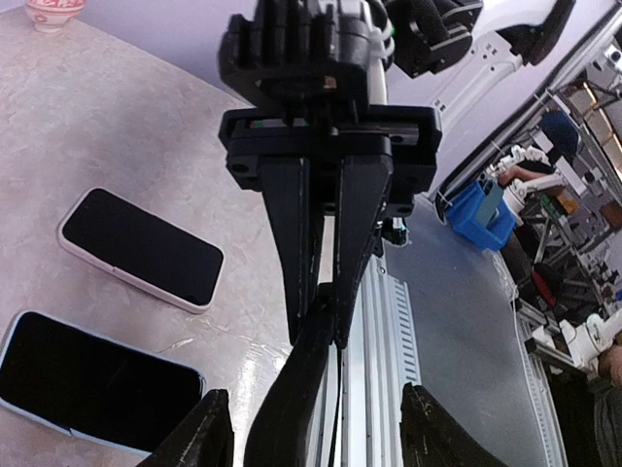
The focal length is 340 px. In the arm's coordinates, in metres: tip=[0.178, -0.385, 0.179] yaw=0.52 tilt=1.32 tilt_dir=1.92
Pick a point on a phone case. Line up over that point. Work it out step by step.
Phone case: pixel (148, 287)
Where the gripper would land: (184, 460)
Error right in the image ~ -0.058 m
Error up in the image ~ 0.128 m
Image right, in the arm's axes = (cos(yaw), sin(yaw)) = (cos(0.52), sin(0.52)) = (0.868, 0.497)
Image up, in the arm's axes = (-sin(yaw), cos(yaw)) = (-0.497, 0.868)
Move = error right * image right + error up * image up = -0.058 * (0.868, 0.497) + 0.128 * (-0.497, 0.868) = (-0.114, 0.082) m
New position = tip + move = (0.178, -0.385) + (-0.114, 0.082) = (0.064, -0.303) m
Length of the move = sqrt((-0.114)**2 + 0.082**2) = 0.140 m
Lined up before the move (within 0.02 m)? 0.140 >= 0.02, so no
